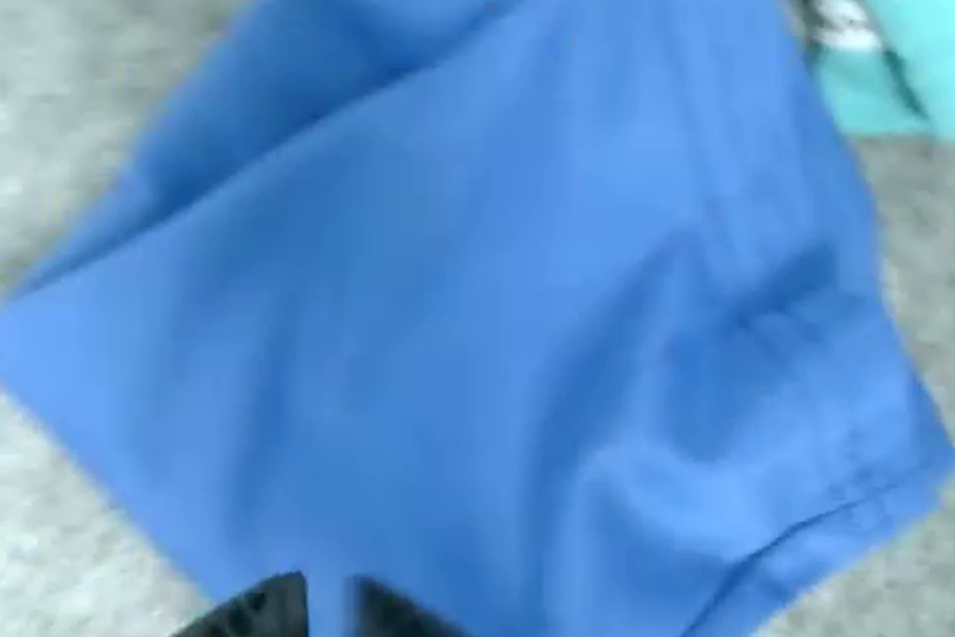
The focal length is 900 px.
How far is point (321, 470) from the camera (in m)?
0.206
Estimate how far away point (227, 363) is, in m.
0.200
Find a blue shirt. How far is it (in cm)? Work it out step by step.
Location: (516, 331)
Edge pixels: (235, 22), (797, 597)
Span in pixels = √((797 - 235)² + (597 - 22)²) = 804 px
Physical span ≈ 17.3 cm
Depth = focal length · physical span / span in pixels = 900 · 17.3 / 804 = 19.4 cm
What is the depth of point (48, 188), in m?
0.211
